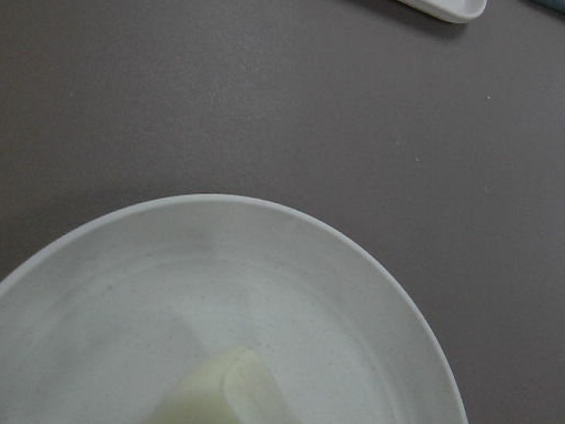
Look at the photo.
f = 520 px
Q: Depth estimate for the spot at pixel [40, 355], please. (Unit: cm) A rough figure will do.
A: 16 cm.
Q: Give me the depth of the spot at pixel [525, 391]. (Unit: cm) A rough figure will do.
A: 27 cm.
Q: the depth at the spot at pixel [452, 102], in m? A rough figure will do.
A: 0.32 m.
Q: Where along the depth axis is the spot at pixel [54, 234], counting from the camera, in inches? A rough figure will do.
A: 7 in.
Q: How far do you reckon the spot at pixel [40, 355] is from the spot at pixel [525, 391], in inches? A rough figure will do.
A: 9 in.
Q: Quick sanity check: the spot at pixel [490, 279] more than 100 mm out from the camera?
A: Yep.
